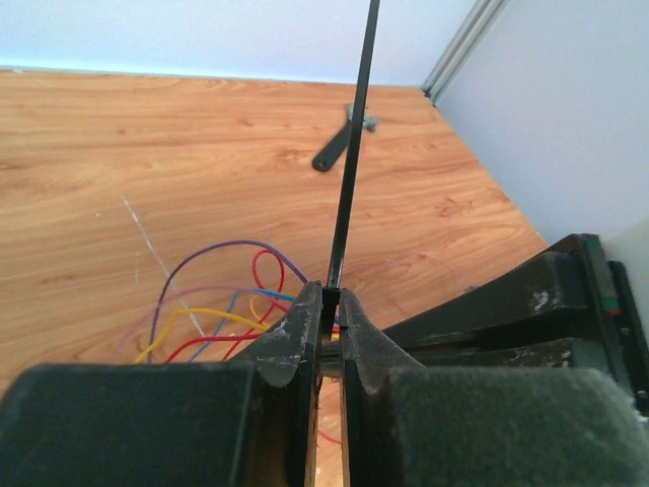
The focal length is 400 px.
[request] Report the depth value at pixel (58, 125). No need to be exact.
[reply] 39 cm.
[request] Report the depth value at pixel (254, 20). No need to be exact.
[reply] 52 cm.
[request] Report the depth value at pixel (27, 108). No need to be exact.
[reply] 39 cm.
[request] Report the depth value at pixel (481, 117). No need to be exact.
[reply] 75 cm.
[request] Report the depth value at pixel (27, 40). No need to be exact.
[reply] 42 cm.
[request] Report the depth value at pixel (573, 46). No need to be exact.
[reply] 60 cm.
